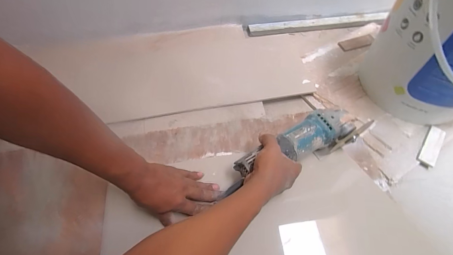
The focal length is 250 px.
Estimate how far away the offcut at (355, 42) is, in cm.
75.8
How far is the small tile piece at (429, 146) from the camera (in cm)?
56.1
